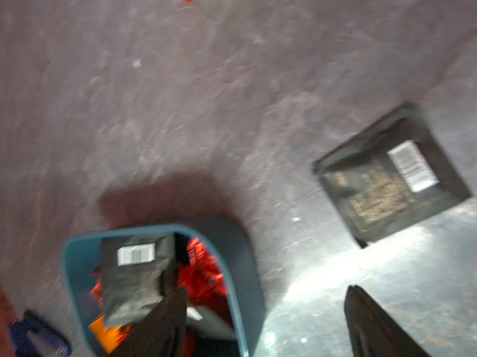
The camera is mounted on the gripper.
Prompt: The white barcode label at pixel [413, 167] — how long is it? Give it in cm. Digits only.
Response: 3.8

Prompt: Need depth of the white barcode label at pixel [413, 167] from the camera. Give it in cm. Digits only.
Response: 16.8

